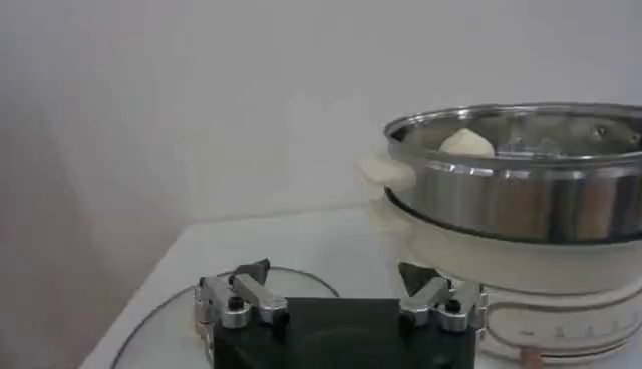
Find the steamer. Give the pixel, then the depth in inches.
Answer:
522,192, 10.3 inches
